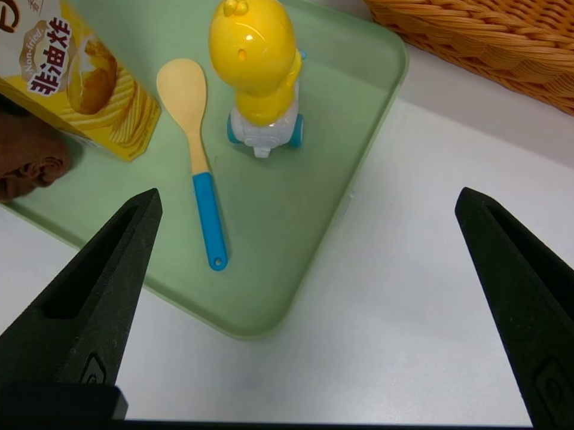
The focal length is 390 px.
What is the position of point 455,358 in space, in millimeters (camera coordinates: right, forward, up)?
(115, 268, -98)

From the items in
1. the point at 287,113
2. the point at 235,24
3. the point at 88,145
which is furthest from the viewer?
the point at 88,145

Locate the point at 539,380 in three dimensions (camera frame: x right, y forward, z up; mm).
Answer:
(49, 77, -32)

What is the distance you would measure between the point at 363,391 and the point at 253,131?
0.651 ft

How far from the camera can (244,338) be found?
280 millimetres

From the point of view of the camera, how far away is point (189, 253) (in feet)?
0.980

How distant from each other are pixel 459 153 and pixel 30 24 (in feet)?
0.934

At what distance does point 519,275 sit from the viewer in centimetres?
8.5

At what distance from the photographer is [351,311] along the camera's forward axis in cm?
28.0

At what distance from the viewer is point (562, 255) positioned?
27.6 cm

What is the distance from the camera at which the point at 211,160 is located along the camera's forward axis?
0.312 m

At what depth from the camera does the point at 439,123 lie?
303mm

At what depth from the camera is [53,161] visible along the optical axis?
295 mm

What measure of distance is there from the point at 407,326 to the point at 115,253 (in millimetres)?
236

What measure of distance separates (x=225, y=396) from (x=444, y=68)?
302 mm

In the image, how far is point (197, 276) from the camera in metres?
0.295

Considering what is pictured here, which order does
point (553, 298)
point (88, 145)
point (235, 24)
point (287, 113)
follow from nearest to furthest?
point (553, 298)
point (235, 24)
point (287, 113)
point (88, 145)

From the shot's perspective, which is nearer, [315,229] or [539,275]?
[539,275]

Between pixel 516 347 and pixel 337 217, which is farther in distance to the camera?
pixel 337 217

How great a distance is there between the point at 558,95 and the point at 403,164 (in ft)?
0.377

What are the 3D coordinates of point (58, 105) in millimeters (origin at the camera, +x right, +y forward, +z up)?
(-137, 227, 66)

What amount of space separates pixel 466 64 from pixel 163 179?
0.832 ft

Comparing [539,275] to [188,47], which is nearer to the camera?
[539,275]
